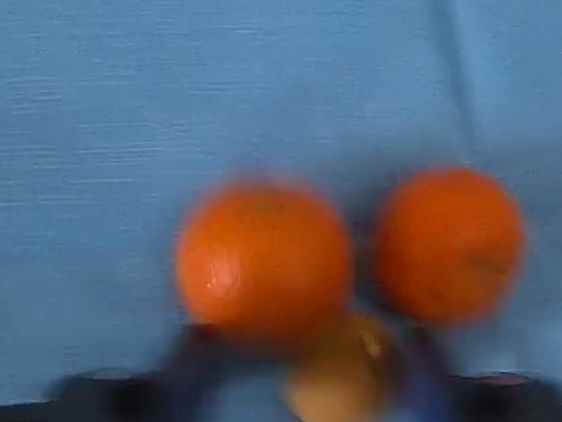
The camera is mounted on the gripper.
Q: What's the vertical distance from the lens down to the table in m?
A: 0.168 meters
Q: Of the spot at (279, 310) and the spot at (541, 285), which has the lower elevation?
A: The spot at (541, 285)
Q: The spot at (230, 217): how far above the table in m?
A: 0.022 meters
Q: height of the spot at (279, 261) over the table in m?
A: 0.025 meters
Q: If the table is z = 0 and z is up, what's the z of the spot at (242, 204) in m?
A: 0.021 meters
